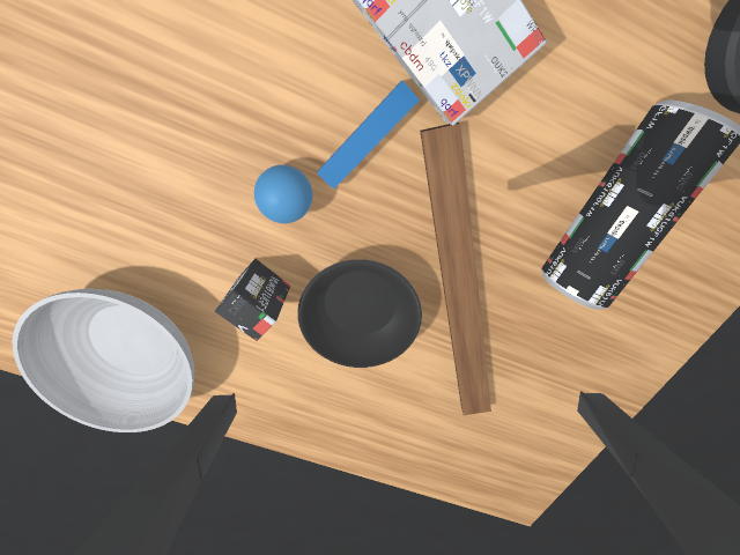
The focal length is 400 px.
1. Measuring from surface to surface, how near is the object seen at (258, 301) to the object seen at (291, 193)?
0.044 metres
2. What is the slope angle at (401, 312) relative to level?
39 degrees
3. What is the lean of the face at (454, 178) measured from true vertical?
90 degrees
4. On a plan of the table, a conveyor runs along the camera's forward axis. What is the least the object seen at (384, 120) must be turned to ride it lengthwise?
44 degrees
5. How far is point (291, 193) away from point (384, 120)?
0.077 metres
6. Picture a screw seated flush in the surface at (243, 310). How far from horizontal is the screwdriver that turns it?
90 degrees
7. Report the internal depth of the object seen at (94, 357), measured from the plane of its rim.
0.039 metres
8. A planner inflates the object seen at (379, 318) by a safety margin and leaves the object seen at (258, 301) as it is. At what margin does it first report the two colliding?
0.011 metres
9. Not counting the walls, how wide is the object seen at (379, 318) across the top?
0.093 metres
